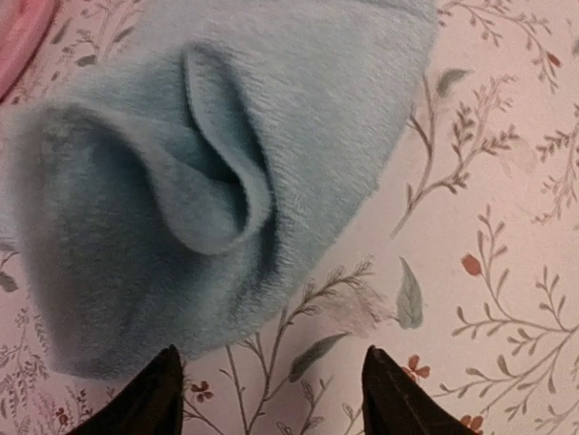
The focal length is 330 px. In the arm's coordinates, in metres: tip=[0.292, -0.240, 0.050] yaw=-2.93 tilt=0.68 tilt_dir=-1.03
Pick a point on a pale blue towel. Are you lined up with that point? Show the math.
Pale blue towel: pixel (255, 119)
Going straight down, the gripper lands at: (299, 335)
Gap right in the image ~ -0.006 m
Gap up in the image ~ 0.081 m
Image right, in the arm's axes = (cos(yaw), sin(yaw)) = (cos(-2.93), sin(-2.93)) = (-0.978, -0.210)
Image up, in the arm's axes = (-sin(yaw), cos(yaw)) = (0.210, -0.978)
Move = gap right * image right + gap up * image up = -0.006 * (-0.978, -0.210) + 0.081 * (0.210, -0.978) = (0.023, -0.078) m
New position = tip + move = (0.292, -0.240) + (0.023, -0.078) = (0.315, -0.318) m
Distance to move = sqrt(0.023**2 + (-0.078)**2) = 0.081 m
Lined up (within 0.02 m)? 0.081 >= 0.02, so no
